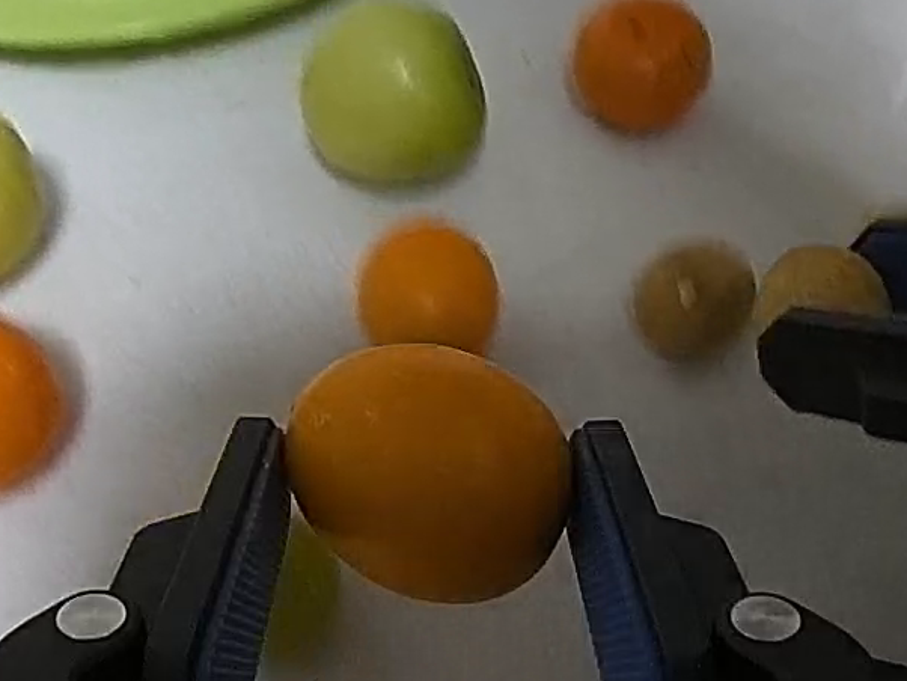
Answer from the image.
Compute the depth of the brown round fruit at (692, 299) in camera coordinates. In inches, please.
7.9 inches.
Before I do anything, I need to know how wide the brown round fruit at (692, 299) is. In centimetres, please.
3.0 centimetres.
